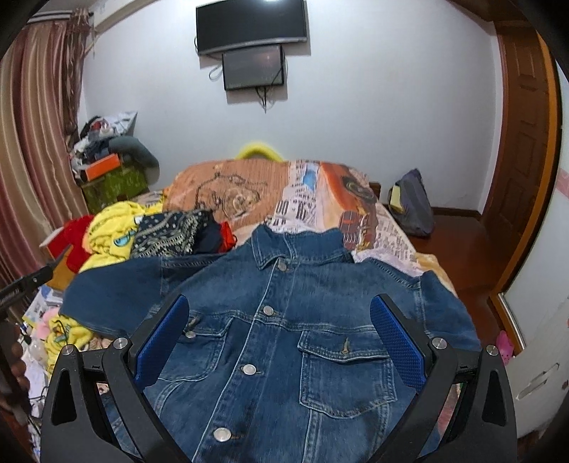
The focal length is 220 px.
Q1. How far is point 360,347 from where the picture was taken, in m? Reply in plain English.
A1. From the viewpoint of this photo, point 360,347 is 0.247 m away.

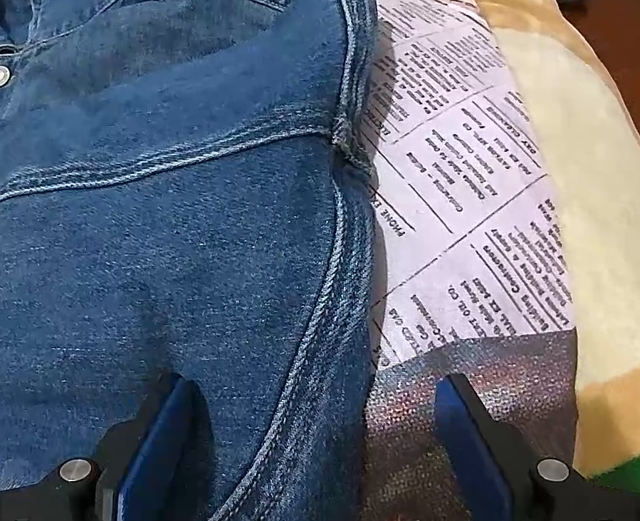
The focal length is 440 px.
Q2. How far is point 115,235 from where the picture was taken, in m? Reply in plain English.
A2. From the viewpoint of this photo, point 115,235 is 0.126 m away.

